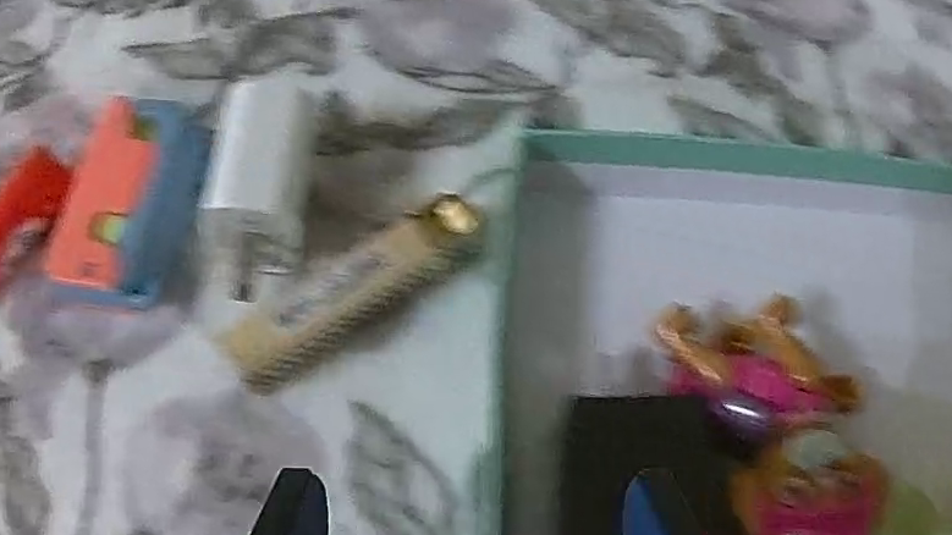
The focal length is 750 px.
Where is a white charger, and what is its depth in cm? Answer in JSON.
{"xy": [257, 178], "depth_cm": 19.8}
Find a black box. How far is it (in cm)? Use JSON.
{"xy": [603, 496], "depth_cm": 17.4}
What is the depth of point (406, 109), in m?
0.254
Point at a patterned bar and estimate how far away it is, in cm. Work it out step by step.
Location: (352, 294)
Edge pixels: (237, 367), (478, 213)
Size in the image = √((478 − 237)² + (367 − 213)²) = 286 px
True size ≈ 8.2 cm
Distance from the camera = focal length × true size ÷ size in the image = 750 × 8.2 ÷ 286 = 21.5 cm
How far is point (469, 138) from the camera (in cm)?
25.0
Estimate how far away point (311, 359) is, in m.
0.218
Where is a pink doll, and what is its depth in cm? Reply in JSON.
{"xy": [792, 484], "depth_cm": 17.2}
